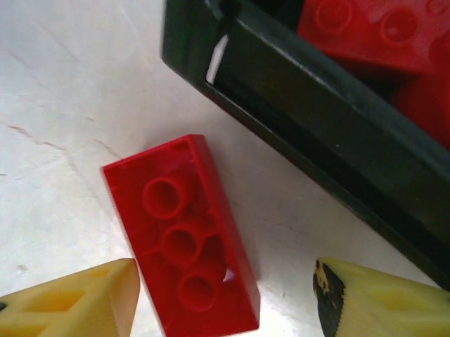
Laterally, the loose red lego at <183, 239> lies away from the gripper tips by 1.4 centimeters to the left.
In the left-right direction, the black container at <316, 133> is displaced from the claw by 1.9 centimeters to the right.
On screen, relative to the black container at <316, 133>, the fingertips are lower.
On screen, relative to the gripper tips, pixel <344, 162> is higher.
